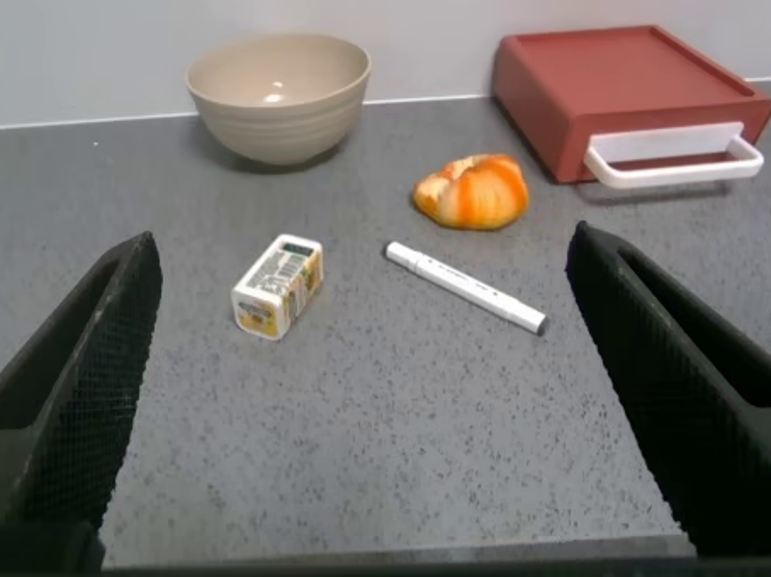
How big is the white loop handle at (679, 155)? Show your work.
Real span ≈ 15.5 cm
Opposite edges: (585, 164), (754, 149)
Span in pixels = sqrt((754 - 585)^2 + (164 - 149)^2) = 170 px
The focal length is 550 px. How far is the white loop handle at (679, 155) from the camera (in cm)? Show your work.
Distance from the camera = focal length * real span / span in pixels = 550 * 15.5 / 170 = 50.1 cm
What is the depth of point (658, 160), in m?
0.540
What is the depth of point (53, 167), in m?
0.637
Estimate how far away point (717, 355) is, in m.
0.082
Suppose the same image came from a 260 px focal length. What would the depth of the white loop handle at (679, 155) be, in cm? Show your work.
Distance from the camera = focal length * real span / span in pixels = 260 * 15.5 / 170 = 23.7 cm
